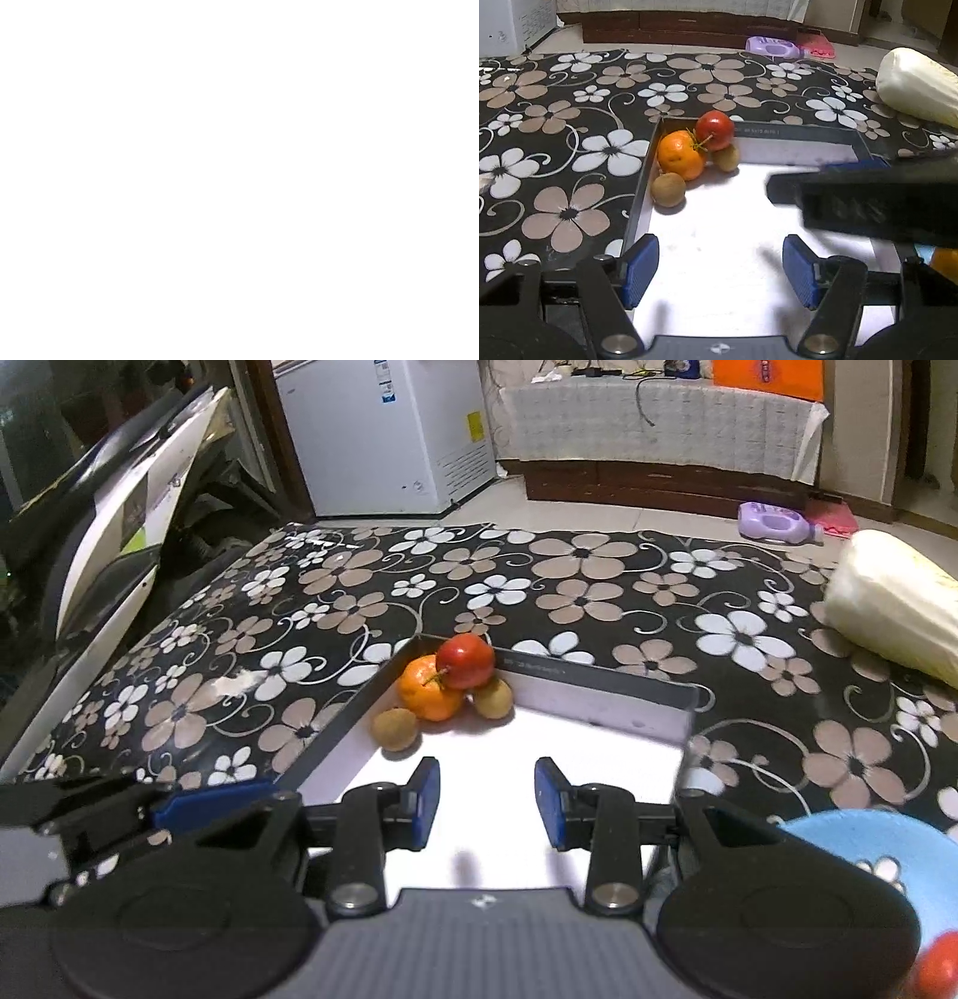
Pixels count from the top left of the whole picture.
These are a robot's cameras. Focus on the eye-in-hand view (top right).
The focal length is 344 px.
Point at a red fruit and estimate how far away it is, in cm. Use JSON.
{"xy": [714, 129], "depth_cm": 25.5}
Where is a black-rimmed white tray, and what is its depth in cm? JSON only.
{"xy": [814, 138], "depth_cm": 28.9}
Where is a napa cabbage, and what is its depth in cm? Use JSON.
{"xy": [934, 99], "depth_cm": 37.6}
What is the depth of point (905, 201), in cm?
8.7
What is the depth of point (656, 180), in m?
0.24
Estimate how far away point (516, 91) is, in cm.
37.8
